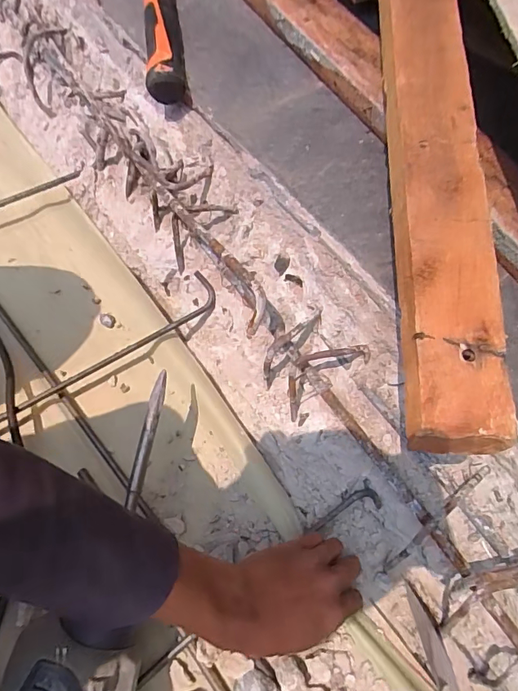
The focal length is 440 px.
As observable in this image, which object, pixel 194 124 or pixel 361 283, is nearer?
pixel 361 283

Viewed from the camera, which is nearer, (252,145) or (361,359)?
(361,359)

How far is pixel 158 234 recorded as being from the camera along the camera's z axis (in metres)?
0.530

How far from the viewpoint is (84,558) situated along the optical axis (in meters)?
0.241

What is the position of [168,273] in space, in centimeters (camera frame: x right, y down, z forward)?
(-10.3, -8.3, 53.0)

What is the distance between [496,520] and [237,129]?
448 mm

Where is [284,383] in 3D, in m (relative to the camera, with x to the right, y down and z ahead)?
(0.027, 0.040, 0.456)

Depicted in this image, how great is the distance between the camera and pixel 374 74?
1.440 feet

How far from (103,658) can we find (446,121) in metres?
0.441

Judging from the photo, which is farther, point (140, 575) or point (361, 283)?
point (361, 283)

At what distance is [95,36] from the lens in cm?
57.6

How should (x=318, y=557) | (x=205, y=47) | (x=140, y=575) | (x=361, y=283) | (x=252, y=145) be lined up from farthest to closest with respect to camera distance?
(x=205, y=47) → (x=252, y=145) → (x=361, y=283) → (x=318, y=557) → (x=140, y=575)

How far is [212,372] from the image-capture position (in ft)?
1.652

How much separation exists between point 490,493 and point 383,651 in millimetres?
167

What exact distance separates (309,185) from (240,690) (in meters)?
0.450

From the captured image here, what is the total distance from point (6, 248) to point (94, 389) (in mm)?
219

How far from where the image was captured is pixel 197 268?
515 millimetres

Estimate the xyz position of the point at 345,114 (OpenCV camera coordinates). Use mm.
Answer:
(94, -246, 478)

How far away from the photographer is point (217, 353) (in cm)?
50.3

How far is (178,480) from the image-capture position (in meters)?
0.443

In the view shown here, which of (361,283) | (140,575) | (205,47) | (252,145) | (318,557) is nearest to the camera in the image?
(140,575)

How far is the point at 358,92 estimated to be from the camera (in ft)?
1.455

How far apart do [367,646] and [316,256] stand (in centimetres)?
35.3
